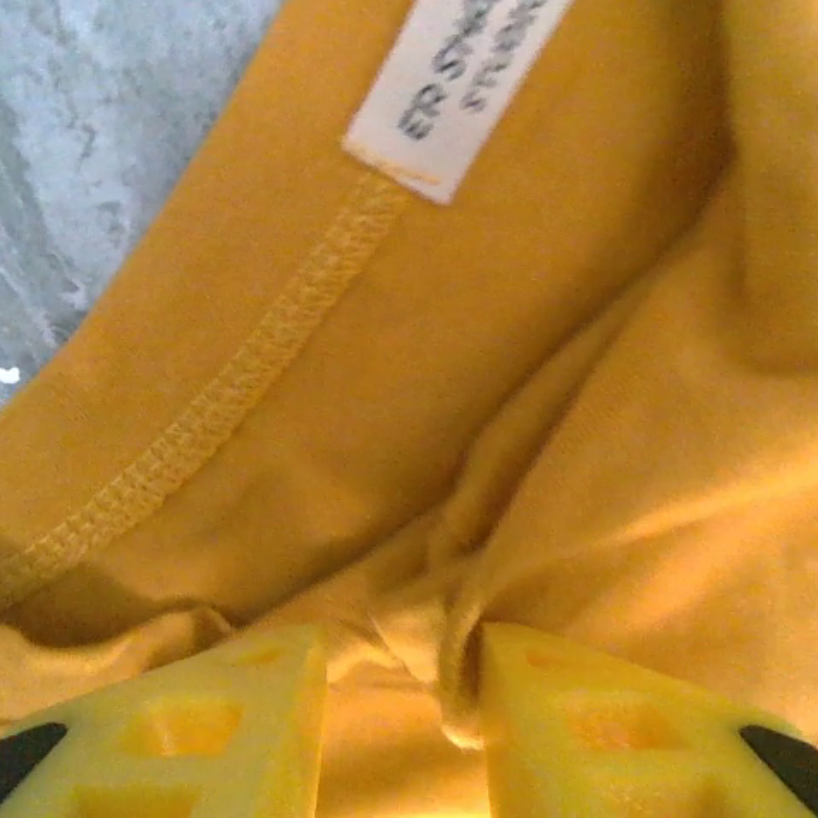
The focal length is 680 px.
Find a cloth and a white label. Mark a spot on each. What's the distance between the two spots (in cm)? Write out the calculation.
Cloth: pixel (607, 401), depth ≈ 8.5 cm
White label: pixel (464, 52), depth ≈ 8.4 cm
Offset across the image ≈ 4.7 cm
Depth offset = 8.5 − 8.4 = 0.1 cm
Distance = √(offset across the image² + depth offset²) = √(4.7² + 0.1²) = 4.7 cm
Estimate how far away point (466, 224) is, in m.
0.088
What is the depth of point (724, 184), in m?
0.089
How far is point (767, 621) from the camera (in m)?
0.097
